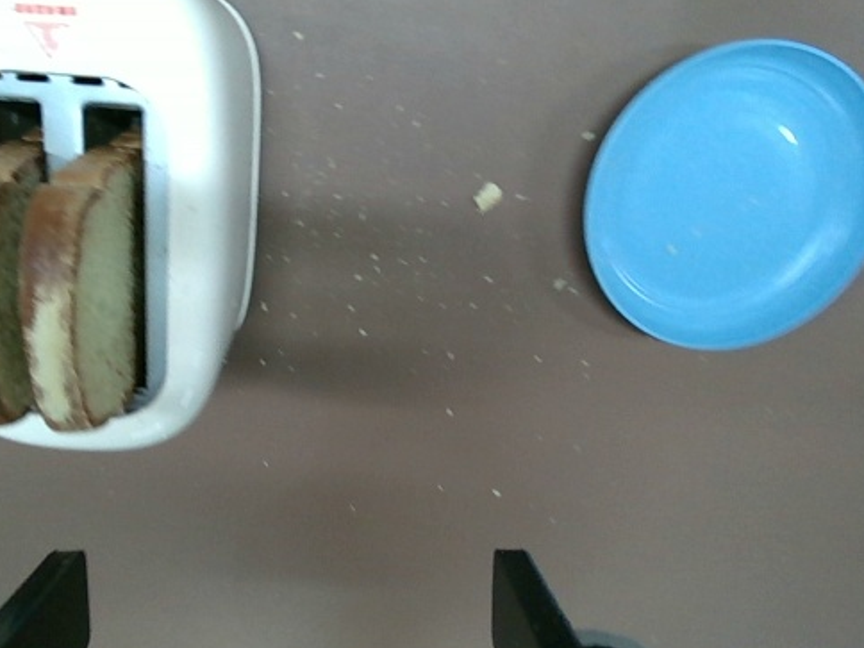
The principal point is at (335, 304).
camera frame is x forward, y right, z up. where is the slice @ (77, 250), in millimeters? [236, -88, 18]
